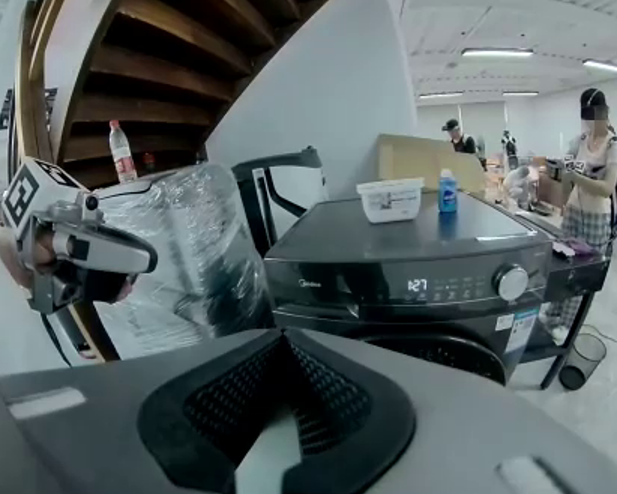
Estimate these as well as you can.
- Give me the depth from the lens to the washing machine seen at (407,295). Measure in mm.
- Around 407mm
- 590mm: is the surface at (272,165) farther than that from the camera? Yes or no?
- Yes
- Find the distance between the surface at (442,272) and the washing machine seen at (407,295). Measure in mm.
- Around 74mm
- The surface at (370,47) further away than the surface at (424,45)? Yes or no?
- No
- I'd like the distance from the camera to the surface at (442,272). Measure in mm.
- Around 378mm
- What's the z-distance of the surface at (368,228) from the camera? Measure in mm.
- Around 561mm
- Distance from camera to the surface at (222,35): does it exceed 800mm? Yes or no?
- Yes
